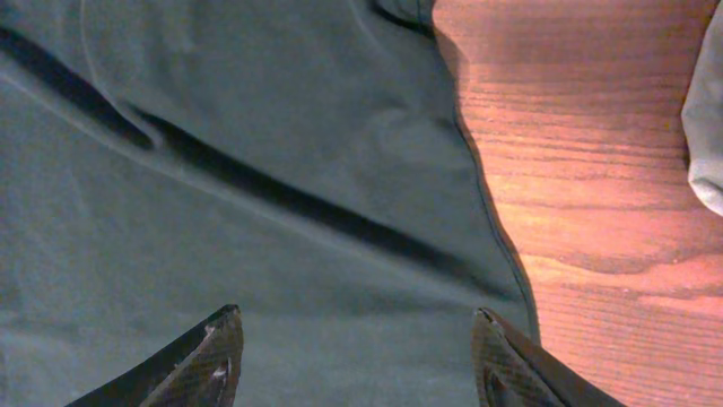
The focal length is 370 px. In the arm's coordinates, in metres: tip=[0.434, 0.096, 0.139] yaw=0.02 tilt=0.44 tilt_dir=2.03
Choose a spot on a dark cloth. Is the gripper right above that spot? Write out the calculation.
Dark cloth: pixel (240, 164)
Going straight down, the gripper lands at: (403, 249)
Offset right in the picture ≈ -0.116 m
Offset up in the picture ≈ 0.056 m
Picture right, in the arm's axes = (cos(yaw), sin(yaw)) = (cos(0.02), sin(0.02)) = (1.000, 0.020)
Picture up, in the arm's axes = (-sin(yaw), cos(yaw)) = (-0.020, 1.000)
Move = offset right × picture right + offset up × picture up = -0.116 × (1.000, 0.020) + 0.056 × (-0.020, 1.000) = (-0.117, 0.054) m
Goal = tip + move = (0.434, 0.096) + (-0.117, 0.054) = (0.317, 0.150) m
Distance to move = √((-0.117)² + 0.054²) = 0.129 m
Lined up (within 0.02 m)? 0.129 ≥ 0.02, so no
